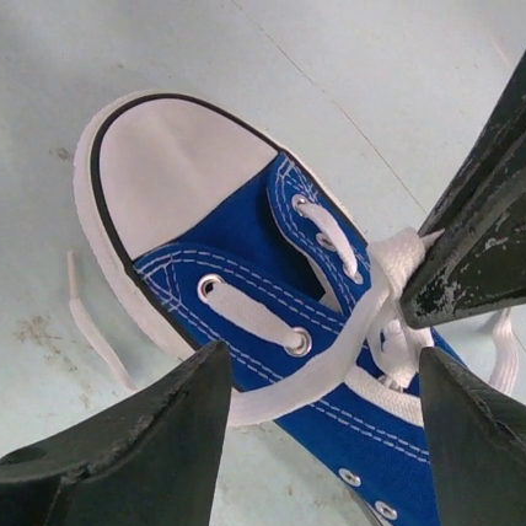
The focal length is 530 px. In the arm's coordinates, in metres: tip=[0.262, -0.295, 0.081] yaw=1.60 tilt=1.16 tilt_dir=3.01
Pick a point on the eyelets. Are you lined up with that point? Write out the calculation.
Eyelets: pixel (299, 342)
Where the gripper would land, going straight down: (312, 361)
Gap right in the picture ≈ 0.000 m
Gap up in the picture ≈ 0.008 m
Picture right, in the arm's axes = (cos(yaw), sin(yaw)) = (cos(1.60), sin(1.60)) = (-0.029, 1.000)
Picture up, in the arm's axes = (-sin(yaw), cos(yaw)) = (-1.000, -0.029)
Move = gap right * picture right + gap up * picture up = 0.000 * (-0.029, 1.000) + 0.008 * (-1.000, -0.029) = (-0.008, 0.000) m
Goal = tip + move = (0.262, -0.295) + (-0.008, 0.000) = (0.254, -0.295) m
Length of the move = sqrt((-0.008)^2 + 0.000^2) = 0.008 m
Lined up (within 0.02 m)? 0.008 < 0.02, so yes
